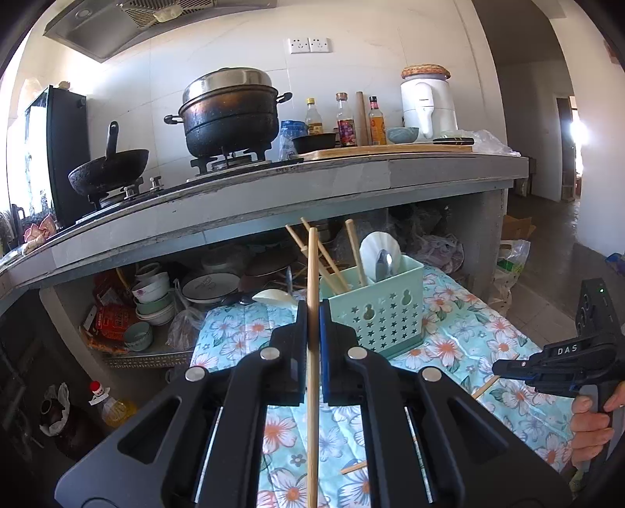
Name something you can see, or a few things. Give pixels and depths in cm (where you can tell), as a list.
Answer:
- wok (109, 171)
- black pot (230, 117): 47.8 cm
- floral tablecloth (461, 324): 35.6 cm
- wooden chopstick (313, 266)
- concrete counter (273, 195): 39.6 cm
- mint-green utensil caddy (382, 313): 30.2 cm

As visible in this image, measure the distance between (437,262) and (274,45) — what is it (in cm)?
106.1

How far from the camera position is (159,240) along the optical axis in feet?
1.22

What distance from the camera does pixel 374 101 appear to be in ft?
2.76

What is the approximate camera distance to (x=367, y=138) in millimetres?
927

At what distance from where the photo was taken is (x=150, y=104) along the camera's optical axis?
690 mm

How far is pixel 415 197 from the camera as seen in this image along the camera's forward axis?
0.51m

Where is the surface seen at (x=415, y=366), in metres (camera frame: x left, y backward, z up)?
(-0.145, -0.292, -0.168)

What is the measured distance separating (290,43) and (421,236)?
94.1 cm

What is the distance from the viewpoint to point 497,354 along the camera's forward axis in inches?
10.67

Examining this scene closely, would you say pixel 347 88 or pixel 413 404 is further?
pixel 347 88

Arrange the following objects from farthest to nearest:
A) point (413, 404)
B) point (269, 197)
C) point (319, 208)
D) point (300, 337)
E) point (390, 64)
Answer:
point (390, 64), point (319, 208), point (269, 197), point (300, 337), point (413, 404)

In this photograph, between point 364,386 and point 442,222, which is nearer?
point 364,386

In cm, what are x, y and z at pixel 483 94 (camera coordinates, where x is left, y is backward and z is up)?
(-105.5, -98.4, 96.3)

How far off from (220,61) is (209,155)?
562mm

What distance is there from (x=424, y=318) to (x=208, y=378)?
0.40 metres

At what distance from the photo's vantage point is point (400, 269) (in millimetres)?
341

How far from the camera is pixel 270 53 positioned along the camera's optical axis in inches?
28.94
